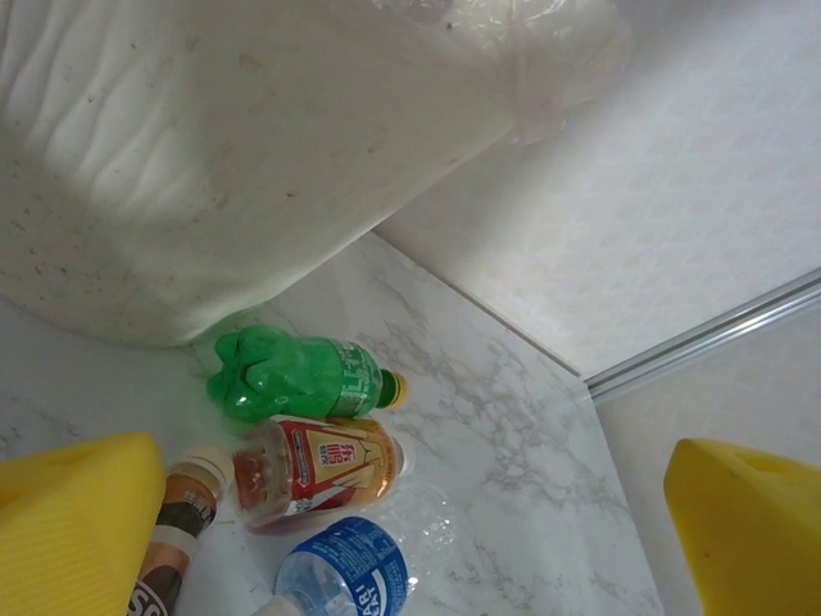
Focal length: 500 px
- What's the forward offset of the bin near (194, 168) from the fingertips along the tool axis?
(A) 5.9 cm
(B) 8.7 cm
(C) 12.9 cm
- (C)
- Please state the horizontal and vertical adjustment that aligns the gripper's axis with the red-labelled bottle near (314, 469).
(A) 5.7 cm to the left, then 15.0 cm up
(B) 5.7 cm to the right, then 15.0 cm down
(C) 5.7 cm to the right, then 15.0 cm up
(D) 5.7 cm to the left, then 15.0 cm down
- (D)
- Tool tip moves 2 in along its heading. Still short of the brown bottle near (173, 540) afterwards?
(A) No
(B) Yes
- (B)
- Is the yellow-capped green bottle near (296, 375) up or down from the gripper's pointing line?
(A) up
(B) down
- (B)
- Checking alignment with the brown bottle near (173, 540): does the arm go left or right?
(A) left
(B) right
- (A)
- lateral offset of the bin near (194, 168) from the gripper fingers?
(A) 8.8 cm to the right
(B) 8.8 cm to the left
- (B)
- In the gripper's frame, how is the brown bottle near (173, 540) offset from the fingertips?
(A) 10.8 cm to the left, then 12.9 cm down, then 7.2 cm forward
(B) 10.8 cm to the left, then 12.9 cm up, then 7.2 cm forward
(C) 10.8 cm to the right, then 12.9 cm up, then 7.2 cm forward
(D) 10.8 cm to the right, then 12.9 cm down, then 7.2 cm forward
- (A)
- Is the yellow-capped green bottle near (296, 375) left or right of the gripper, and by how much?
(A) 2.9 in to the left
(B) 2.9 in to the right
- (A)
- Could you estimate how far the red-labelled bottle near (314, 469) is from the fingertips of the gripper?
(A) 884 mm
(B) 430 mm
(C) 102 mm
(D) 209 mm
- (D)
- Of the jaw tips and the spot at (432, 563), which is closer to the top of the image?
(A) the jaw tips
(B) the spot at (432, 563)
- (A)
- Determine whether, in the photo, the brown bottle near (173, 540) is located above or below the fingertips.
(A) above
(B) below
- (B)
